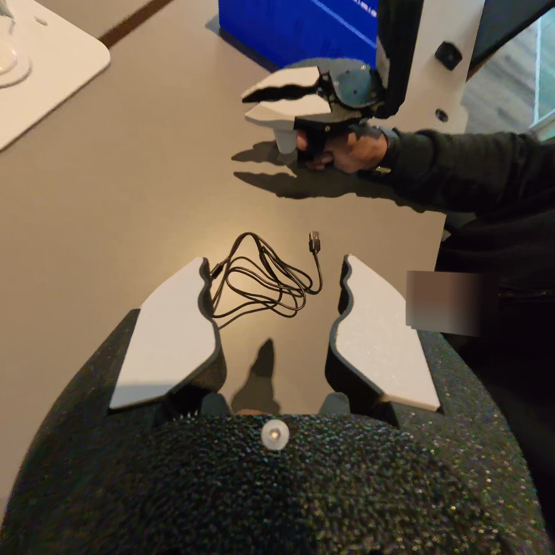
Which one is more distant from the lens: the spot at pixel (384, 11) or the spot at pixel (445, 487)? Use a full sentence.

Looking at the spot at pixel (384, 11) and the spot at pixel (445, 487), the one further back is the spot at pixel (384, 11).

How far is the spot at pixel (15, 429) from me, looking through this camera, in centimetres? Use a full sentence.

From the lens, the spot at pixel (15, 429) is about 20.2cm away.

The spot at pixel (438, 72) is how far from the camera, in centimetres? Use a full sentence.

The camera is separated from the spot at pixel (438, 72) by 58.9cm.

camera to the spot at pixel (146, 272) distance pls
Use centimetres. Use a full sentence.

The z-distance from the camera to the spot at pixel (146, 272) is 26.4cm.

